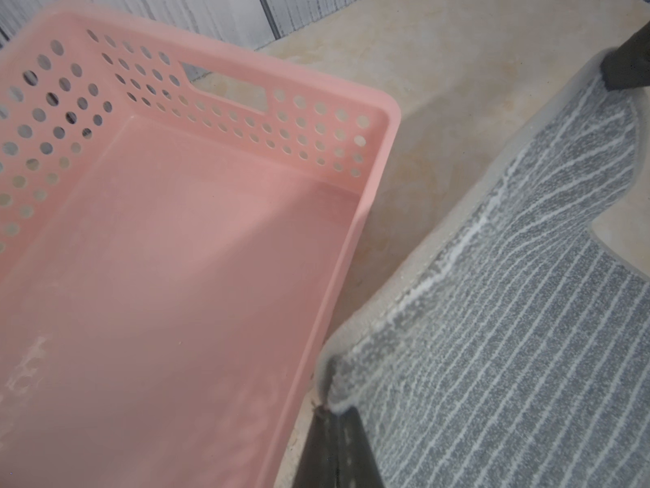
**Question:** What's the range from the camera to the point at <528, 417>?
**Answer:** about 16.7 cm

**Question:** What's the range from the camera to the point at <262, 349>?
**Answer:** about 18.1 cm

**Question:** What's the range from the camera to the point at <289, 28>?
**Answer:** about 31.1 cm

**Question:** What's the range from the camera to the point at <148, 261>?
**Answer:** about 19.8 cm

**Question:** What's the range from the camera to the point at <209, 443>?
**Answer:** about 16.2 cm

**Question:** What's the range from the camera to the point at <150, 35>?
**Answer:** about 16.8 cm

